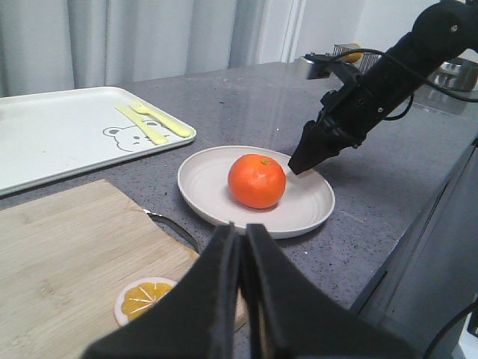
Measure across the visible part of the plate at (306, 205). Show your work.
True size ≈ 19.3 cm
Edge pixels: (177, 180), (334, 203)
Size in pixels = √((334 - 177)² + (203 - 180)²) = 159 px
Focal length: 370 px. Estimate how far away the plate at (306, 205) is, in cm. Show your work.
Depth = focal length · true size / size in pixels = 370 · 19.3 / 159 = 44.9 cm
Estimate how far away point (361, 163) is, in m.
0.62
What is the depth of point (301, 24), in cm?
124.5
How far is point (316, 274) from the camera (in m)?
0.37
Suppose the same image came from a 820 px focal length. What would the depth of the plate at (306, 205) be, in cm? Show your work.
Depth = focal length · true size / size in pixels = 820 · 19.3 / 159 = 99.5 cm
